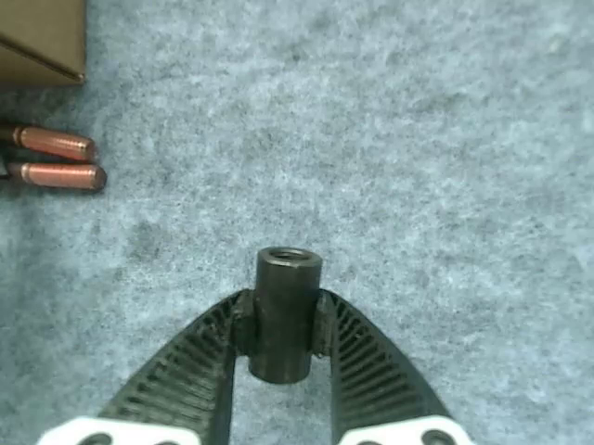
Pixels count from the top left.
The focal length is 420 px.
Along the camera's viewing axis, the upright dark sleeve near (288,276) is 0.11 meters out.
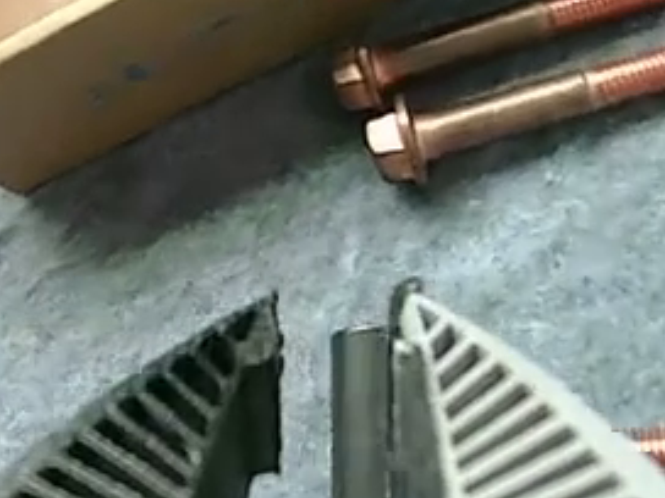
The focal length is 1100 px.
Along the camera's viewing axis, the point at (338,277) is 0.23 meters out.
